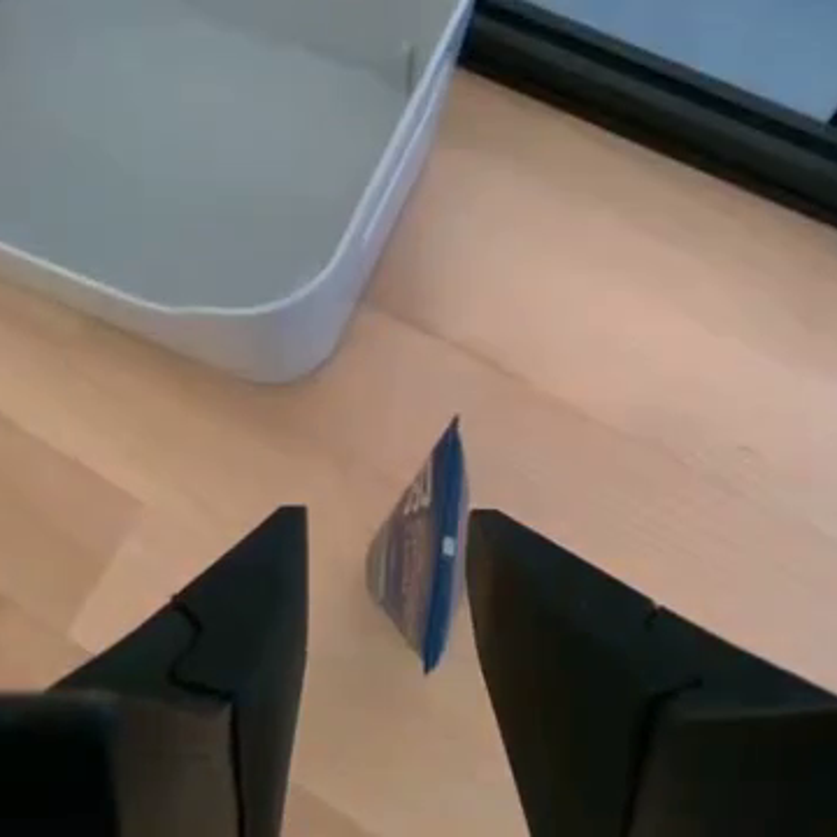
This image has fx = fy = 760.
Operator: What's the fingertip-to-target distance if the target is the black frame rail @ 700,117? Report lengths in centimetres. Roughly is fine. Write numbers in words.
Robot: twenty-one centimetres
